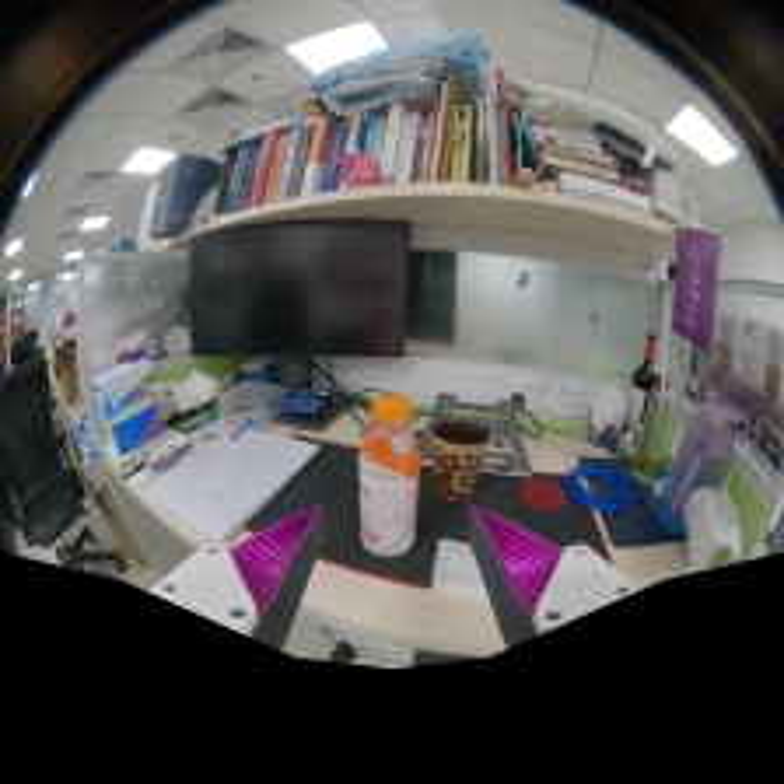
Operator: Not the length, the width: how wide is the orange-capped bottle? Report lengths in centimetres.
Robot: 5.6 cm.
